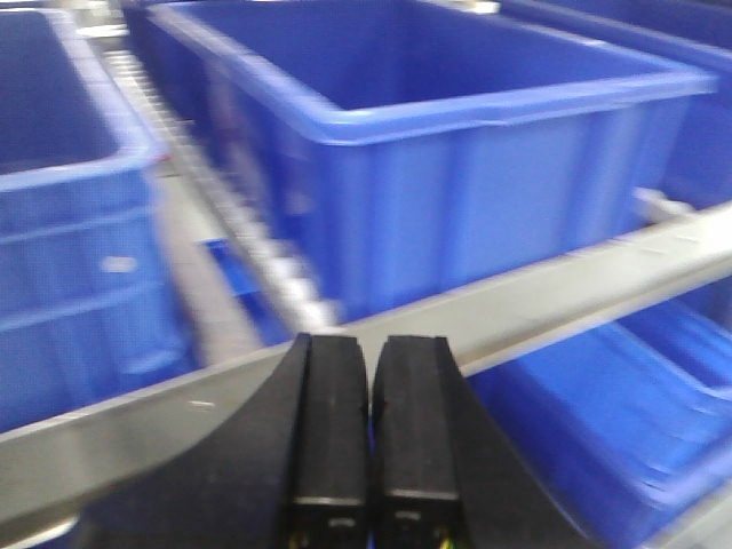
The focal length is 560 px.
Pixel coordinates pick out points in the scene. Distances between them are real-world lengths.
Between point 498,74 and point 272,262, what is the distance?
0.34 m

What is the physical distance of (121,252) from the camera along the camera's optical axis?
1.021 ft

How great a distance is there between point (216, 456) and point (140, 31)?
834mm

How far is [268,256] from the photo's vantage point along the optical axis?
520mm

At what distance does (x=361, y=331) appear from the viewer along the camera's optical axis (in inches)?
16.73

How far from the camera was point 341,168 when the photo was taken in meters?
0.36

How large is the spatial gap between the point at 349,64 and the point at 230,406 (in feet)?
1.85

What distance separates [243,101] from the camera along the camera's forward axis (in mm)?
492

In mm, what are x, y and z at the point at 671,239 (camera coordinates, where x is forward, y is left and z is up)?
(564, -315, 10)

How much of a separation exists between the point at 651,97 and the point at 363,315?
0.29 m

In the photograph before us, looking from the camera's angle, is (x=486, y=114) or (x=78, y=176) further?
(x=486, y=114)

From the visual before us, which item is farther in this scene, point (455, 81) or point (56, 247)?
point (455, 81)

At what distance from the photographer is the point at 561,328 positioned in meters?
0.53

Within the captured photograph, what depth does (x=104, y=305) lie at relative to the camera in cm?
32.1

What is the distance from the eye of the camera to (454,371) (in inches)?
4.19

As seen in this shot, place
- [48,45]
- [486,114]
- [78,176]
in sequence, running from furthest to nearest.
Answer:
[48,45], [486,114], [78,176]

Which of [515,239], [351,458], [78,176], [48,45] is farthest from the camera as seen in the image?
[48,45]

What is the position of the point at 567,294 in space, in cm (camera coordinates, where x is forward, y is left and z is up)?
(52.2, -19.7, -4.2)

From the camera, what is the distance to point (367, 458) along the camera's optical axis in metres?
0.09

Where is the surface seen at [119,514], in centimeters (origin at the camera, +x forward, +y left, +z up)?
(6.2, 2.5, -2.9)

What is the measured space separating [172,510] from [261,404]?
30mm

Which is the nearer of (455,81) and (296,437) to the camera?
(296,437)

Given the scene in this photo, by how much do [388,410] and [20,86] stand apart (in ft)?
2.12
